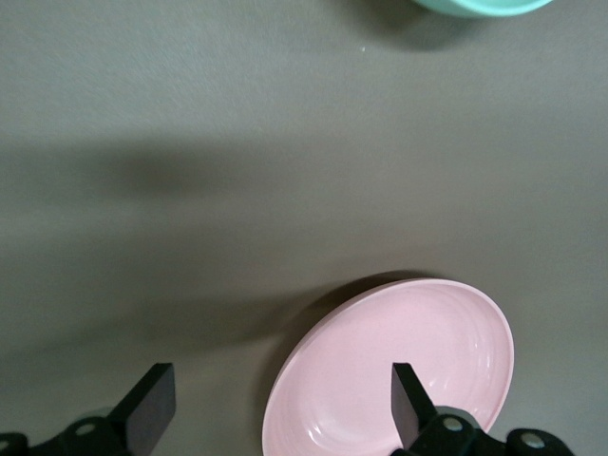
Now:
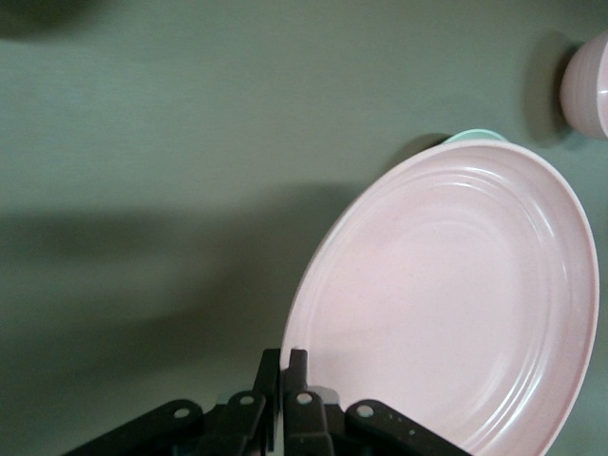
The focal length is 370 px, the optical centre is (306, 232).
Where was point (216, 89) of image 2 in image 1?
[578, 62]
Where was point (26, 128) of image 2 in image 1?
[445, 122]
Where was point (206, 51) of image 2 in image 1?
[578, 24]
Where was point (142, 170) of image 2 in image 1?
[513, 149]
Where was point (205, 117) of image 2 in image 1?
[565, 92]
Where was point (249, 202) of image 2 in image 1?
[582, 171]
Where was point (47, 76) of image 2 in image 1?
[464, 72]
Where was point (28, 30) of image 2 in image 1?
[459, 33]
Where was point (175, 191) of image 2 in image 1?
[532, 166]
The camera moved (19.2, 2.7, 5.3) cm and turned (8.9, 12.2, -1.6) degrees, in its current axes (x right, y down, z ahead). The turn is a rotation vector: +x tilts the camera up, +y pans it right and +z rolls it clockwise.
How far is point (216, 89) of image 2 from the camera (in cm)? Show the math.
Same point in image 1: (578, 62)
Lens distortion: small
With the camera's turn undone = (578, 62) rotated by (-8.9, -12.2, 1.6) degrees = (465, 148)
Parallax in x = 465 − 216 = 249 px
Pixels from centre = 465 − 306 = 159 px
Depth = (focal length × move right − pixels from centre × move ahead) / parallax = (370 × 19.2 − 159 × 5.3) / 249 = (7104 − 842.7) / 249 = 6261.3 / 249 = 25.1 cm
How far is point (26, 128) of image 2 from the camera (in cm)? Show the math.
Same point in image 1: (445, 122)
Lens distortion: small
With the camera's turn undone = (445, 122) rotated by (-8.9, -12.2, 1.6) degrees = (360, 189)
Parallax in x = 360 − 26 = 334 px
Pixels from centre = 360 − 306 = 54 px
Depth = (focal length × move right − pixels from centre × move ahead) / parallax = (370 × 19.2 − 54 × 5.3) / 334 = (7104 − 286.2) / 334 = 6817.8 / 334 = 20.4 cm
